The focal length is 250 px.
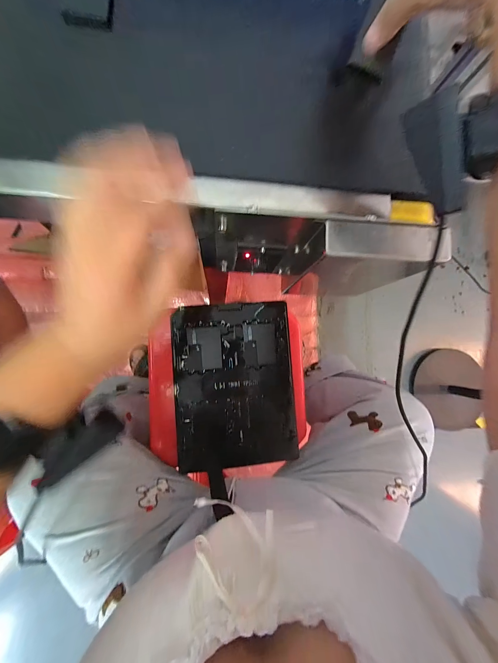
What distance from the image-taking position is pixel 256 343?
1.519 feet

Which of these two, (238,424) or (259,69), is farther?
(238,424)

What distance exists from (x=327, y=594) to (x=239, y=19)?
0.498 meters

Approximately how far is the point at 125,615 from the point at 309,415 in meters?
0.484

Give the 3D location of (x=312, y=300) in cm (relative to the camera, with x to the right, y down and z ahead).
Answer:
(26.4, -12.8, 102.2)

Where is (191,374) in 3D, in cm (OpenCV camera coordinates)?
(-10.4, 7.8, 44.5)

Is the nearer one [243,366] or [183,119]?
[183,119]

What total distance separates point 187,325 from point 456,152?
39.0 centimetres

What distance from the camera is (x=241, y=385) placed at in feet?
1.484

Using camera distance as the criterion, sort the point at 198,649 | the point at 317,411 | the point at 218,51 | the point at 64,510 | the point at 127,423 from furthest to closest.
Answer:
the point at 317,411 → the point at 127,423 → the point at 64,510 → the point at 218,51 → the point at 198,649

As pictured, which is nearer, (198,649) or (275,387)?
(198,649)

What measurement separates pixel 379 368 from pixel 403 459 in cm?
67.7

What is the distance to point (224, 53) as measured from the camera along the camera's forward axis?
0.887 ft

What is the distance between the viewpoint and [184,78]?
0.905 feet

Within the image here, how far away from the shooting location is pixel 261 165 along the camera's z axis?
0.333m

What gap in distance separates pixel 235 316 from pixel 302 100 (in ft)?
1.010

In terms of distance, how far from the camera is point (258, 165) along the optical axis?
33.4 cm

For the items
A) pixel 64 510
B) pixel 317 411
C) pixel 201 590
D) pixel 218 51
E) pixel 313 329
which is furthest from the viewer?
pixel 313 329

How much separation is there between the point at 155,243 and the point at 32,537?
44.8 centimetres

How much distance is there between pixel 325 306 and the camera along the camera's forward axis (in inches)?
40.71

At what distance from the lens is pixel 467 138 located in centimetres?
14.5

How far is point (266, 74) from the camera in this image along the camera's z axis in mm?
282

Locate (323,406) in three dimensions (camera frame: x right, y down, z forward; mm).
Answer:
(173, 175, 576)
